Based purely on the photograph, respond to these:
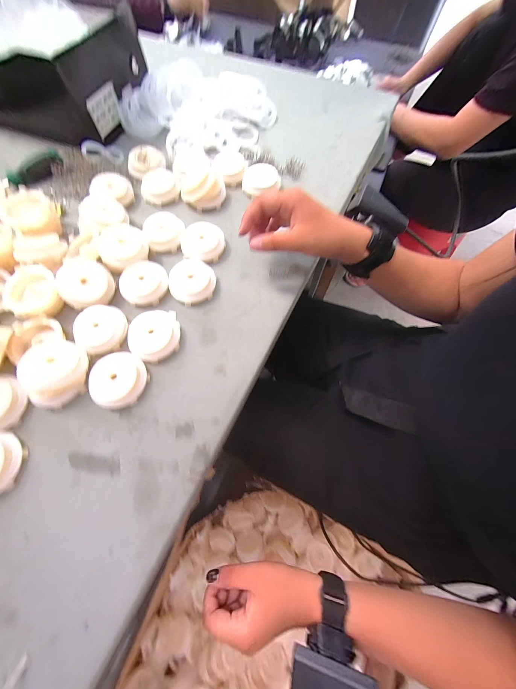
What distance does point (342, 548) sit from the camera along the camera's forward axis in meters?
0.566

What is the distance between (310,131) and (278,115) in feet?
0.247

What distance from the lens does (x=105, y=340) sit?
0.945ft

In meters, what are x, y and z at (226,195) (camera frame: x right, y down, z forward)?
(-0.049, -0.236, 0.395)

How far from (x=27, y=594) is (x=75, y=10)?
72.2 cm

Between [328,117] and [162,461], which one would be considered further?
[328,117]

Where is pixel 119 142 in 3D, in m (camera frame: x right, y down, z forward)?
(-0.244, -0.353, 0.435)

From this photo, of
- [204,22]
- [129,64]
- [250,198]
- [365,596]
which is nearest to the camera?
[365,596]

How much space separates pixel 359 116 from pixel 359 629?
73.9 centimetres

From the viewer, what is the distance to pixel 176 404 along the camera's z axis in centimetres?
27.0

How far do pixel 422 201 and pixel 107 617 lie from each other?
1134 mm

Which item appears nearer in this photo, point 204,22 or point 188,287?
point 188,287

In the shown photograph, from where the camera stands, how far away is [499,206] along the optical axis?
752mm

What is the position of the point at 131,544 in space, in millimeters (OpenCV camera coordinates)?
(-115, 181, 224)

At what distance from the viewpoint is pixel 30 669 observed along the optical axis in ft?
0.627

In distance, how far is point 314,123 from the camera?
44.5cm

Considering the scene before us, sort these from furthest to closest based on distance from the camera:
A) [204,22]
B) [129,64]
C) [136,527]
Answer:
[204,22], [129,64], [136,527]

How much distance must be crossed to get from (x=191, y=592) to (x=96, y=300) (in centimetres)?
65.9

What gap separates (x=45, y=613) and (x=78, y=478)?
0.323 feet

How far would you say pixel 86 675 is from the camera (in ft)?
0.632

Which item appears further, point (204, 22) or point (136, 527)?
point (204, 22)

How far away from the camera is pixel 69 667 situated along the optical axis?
0.193m

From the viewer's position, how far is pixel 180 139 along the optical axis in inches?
16.79
